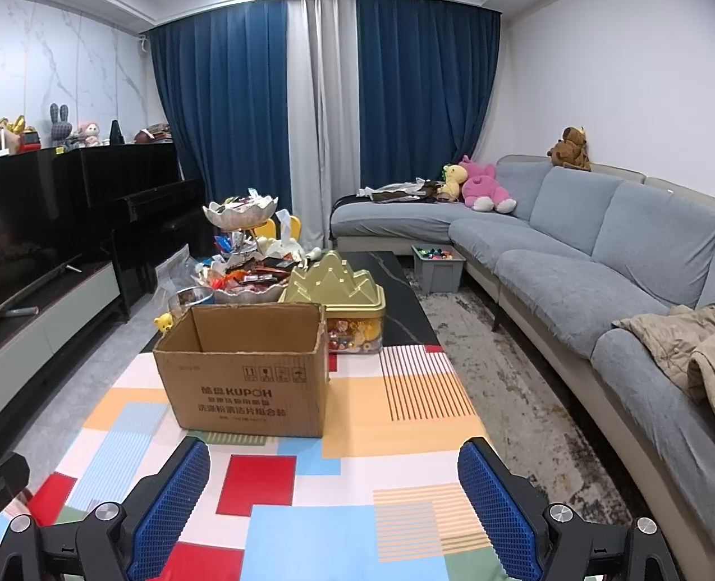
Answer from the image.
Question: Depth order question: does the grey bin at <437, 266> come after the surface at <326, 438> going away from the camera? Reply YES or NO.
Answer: YES

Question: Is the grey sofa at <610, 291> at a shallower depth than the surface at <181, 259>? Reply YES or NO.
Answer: NO

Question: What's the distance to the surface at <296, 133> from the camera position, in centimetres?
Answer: 260.2 centimetres

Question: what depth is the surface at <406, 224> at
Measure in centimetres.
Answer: 212.2 centimetres

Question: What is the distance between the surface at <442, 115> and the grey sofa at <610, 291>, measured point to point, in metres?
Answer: 2.228 metres

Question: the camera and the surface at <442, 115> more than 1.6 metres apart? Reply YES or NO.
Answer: YES

